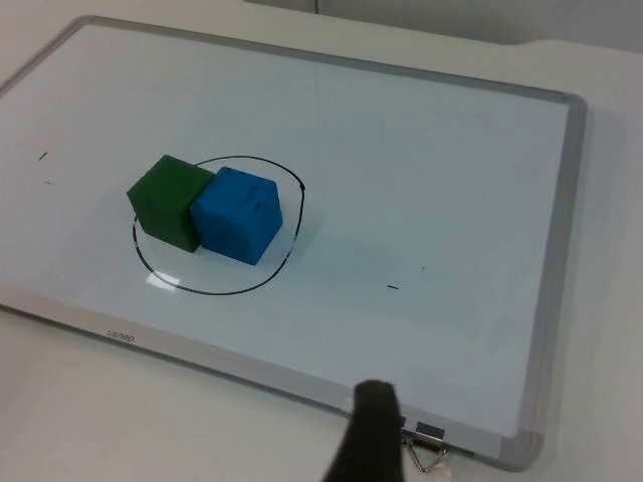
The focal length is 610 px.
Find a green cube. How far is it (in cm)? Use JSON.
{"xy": [162, 196], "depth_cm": 47.6}
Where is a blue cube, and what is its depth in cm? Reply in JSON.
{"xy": [235, 211], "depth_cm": 46.0}
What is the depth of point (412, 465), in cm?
39.0
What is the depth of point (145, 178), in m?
0.49
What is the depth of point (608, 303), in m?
0.46
